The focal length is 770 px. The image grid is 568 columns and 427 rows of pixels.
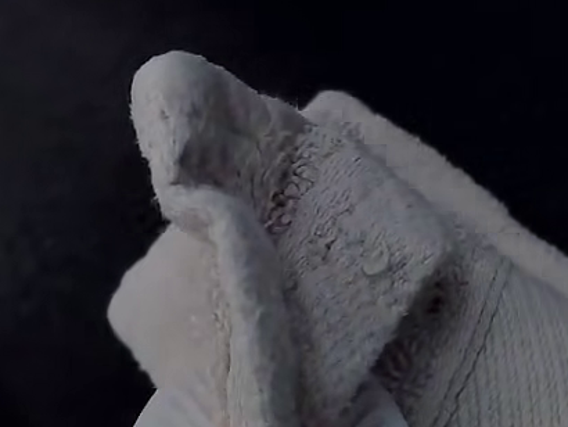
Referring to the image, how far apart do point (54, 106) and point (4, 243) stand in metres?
0.065

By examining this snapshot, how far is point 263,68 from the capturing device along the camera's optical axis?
0.258m

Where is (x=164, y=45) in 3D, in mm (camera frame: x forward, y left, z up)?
(296, 47, 67)

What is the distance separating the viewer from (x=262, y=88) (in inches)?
10.08

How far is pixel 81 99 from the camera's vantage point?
1.041 feet

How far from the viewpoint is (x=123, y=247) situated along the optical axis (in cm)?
27.0

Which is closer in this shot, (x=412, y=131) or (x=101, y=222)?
(x=412, y=131)

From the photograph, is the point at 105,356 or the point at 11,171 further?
the point at 11,171

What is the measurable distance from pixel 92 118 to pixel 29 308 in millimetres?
82

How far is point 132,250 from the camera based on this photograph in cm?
26.7

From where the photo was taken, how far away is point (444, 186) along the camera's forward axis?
0.620ft

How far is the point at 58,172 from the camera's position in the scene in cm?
30.9

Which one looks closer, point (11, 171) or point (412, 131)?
point (412, 131)

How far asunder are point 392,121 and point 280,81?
4.8 centimetres

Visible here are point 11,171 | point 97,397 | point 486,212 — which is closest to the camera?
point 486,212

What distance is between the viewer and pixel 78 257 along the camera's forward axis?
0.932ft

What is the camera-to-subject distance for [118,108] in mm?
299

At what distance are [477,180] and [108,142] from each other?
6.13 inches

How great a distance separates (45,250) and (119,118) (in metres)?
0.061

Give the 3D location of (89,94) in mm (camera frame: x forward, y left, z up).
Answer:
(315, 82, 51)

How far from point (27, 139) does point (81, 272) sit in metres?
0.088

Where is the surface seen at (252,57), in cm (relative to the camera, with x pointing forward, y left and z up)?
(26.4, 1.1, 5.4)

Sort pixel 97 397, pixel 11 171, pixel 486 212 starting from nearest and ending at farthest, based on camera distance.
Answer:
pixel 486 212
pixel 97 397
pixel 11 171
